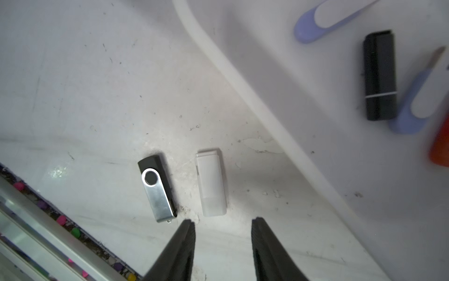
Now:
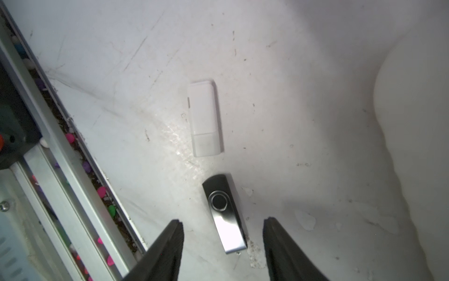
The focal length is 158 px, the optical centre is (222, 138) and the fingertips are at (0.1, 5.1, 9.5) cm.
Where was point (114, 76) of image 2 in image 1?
[27, 118]
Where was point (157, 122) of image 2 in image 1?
[74, 142]
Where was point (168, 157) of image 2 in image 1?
[93, 166]
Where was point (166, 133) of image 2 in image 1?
[85, 148]
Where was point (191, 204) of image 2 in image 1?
[126, 197]
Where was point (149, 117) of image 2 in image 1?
[67, 140]
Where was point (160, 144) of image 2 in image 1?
[84, 158]
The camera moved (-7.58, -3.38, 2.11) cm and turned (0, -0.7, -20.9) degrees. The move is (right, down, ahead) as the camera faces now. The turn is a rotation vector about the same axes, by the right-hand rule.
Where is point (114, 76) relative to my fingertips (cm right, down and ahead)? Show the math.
Same point in image 1: (27, 118)
Lens distortion: small
With the camera's turn undone = (27, 118) rotated by (0, 0.7, 20.9) degrees = (51, 51)
Shift in x = 51 − 114 = -63 px
Pixels from centre = 51 − 222 = -171 px
Depth = (focal length × move right − pixels from centre × move ahead) ÷ shift = (158 × (-7.58) − (-171) × 2.11) ÷ (-63) = (-1197.64 − (-360.81)) ÷ (-63) = -836.83 ÷ (-63) = 13.3 cm
Right of the camera ≈ -9.1 cm
Down from the camera ≈ -4.9 cm
Offset = (right, down, depth) − fingertips = (-9.1, -4.9, 13.3) − (0.1, 5.1, 9.5) = (-9.2, -10.0, 3.8) cm
Between the fingers? no
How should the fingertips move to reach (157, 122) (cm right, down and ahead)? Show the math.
Same point in image 1: (74, 142)
Lens distortion: small
With the camera's turn undone = (74, 142) rotated by (0, 0.7, 20.9) degrees = (86, 90)
Shift in x = 86 − 157 = -71 px
Pixels from centre = 86 − 222 = -136 px
Depth = (focal length × move right − pixels from centre × move ahead) ÷ shift = (158 × (-7.58) − (-136) × 2.11) ÷ (-71) = (-1197.64 − (-286.96)) ÷ (-71) = -910.68 ÷ (-71) = 12.8 cm
Right of the camera = (x − centre x) × depth ÷ focal length = (157 − 222) × 12.8 ÷ 158 = -5.3 cm
Down from the camera = (y − centre y) × depth ÷ focal length = (122 − 138) × 12.8 ÷ 158 = -1.3 cm
Offset = (right, down, depth) − fingertips = (-5.3, -1.3, 12.8) − (0.1, 5.1, 9.5) = (-5.4, -6.4, 3.3) cm
Between the fingers? no
